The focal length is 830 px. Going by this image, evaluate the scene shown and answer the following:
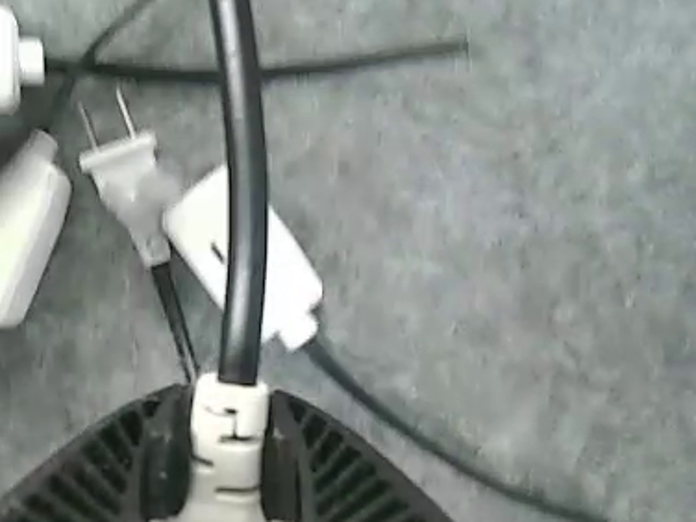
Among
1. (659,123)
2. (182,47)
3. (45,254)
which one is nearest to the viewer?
(45,254)

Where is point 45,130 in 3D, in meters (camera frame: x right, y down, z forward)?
(-0.095, -0.041, 0.256)

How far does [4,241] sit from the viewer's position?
229 millimetres

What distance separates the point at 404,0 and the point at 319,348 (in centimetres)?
11.7

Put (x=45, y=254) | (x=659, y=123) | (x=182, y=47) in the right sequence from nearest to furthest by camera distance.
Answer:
1. (x=45, y=254)
2. (x=182, y=47)
3. (x=659, y=123)

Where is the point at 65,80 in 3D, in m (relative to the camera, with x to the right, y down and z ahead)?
(-0.088, -0.056, 0.255)

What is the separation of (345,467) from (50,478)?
0.126 ft

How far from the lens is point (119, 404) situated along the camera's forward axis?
0.262 metres

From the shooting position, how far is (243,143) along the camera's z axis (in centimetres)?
12.6

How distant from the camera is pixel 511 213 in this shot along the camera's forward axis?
282mm

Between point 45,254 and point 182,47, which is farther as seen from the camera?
point 182,47

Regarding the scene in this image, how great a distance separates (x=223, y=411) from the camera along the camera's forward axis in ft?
0.404

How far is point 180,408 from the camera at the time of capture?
0.390ft

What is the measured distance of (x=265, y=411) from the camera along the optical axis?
0.128 metres

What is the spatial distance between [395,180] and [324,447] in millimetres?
168

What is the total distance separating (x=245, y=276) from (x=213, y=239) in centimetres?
12.2

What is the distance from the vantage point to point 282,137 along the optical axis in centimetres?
27.0

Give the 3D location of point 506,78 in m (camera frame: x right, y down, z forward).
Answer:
(0.052, -0.060, 0.282)

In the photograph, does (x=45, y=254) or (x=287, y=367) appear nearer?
(x=45, y=254)

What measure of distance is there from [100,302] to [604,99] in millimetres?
179

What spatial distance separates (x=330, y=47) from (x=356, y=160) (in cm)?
3.7

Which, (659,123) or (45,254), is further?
(659,123)

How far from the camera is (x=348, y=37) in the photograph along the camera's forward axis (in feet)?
0.899
